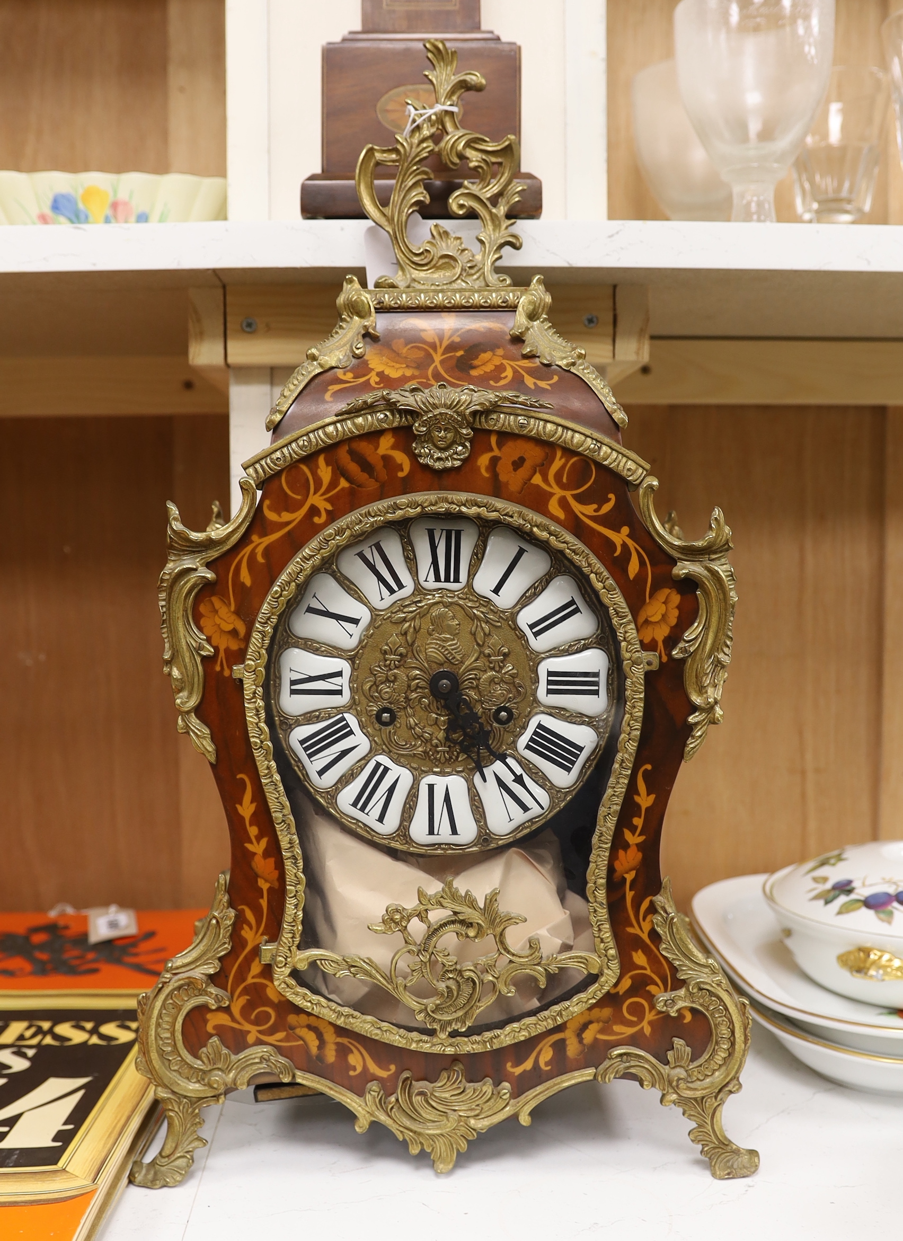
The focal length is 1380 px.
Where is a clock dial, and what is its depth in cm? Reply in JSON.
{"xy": [444, 680], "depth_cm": 69.4}
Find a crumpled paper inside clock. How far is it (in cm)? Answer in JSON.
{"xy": [399, 880], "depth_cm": 72.0}
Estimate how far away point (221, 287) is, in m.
0.776
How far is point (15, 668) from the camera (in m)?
0.990
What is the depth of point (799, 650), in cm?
99.8
